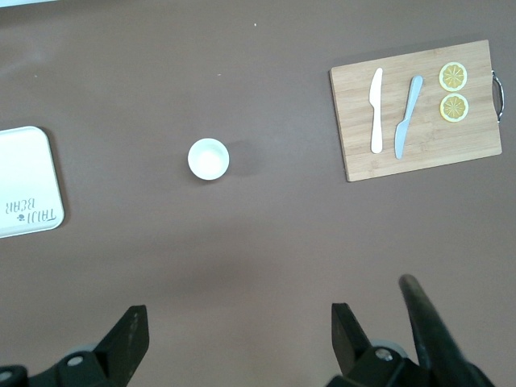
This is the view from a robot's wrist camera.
Question: Could you estimate how far the printed bear is from the camera? Answer in a sentence.
Answer: In camera coordinates, the printed bear has a depth of 66.3 cm.

Question: Can I get the width of the bamboo cutting board? Answer in a sentence.
Answer: The physical width of the bamboo cutting board comes out to 32.7 cm.

Question: Distance of the printed bear at (x=21, y=218) relative to the bamboo cutting board at (x=417, y=109)? Answer in a sentence.
Answer: Going straight from the bamboo cutting board to the printed bear covers 86.6 cm.

